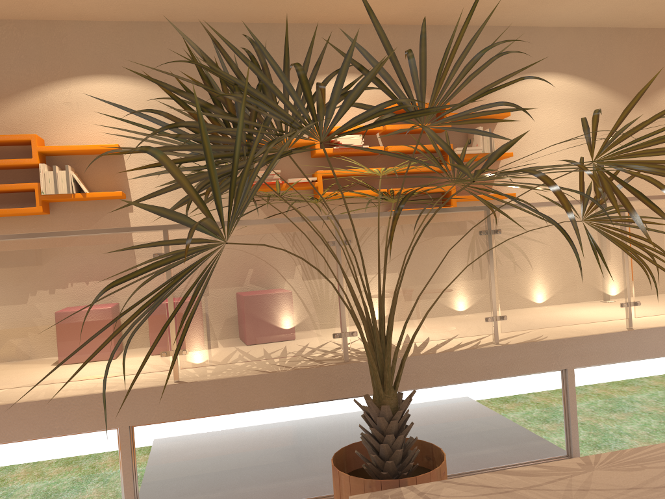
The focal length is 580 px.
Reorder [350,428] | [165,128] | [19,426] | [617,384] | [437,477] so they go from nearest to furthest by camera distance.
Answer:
[165,128] < [437,477] < [19,426] < [350,428] < [617,384]

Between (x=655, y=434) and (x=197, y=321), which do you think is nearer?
(x=197, y=321)

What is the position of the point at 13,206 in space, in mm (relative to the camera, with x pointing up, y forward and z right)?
(329, 4391, -2434)

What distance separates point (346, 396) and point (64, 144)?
293 centimetres

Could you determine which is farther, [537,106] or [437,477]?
[537,106]

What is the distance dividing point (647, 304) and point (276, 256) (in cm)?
256

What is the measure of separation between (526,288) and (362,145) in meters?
1.80

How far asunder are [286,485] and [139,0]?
11.5 feet

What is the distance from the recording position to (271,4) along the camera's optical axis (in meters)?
4.45

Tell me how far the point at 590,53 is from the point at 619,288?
8.85ft

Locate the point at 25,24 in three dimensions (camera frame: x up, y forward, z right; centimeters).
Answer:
(172, 441, -236)

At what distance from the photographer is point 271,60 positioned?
1716 millimetres

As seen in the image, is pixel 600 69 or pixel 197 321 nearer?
pixel 197 321

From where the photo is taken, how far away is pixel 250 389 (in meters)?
3.32

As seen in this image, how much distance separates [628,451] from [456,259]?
4.67ft

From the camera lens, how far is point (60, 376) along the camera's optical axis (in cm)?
314

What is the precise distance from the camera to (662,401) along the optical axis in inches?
156

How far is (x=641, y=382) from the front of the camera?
394 centimetres

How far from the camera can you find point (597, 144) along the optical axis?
549cm

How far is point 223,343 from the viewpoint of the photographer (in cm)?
332

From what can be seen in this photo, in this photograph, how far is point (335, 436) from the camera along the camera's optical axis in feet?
11.4

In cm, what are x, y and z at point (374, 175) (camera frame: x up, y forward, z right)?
(64, 497, 36)

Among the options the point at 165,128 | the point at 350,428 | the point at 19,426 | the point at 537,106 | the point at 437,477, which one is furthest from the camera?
the point at 537,106
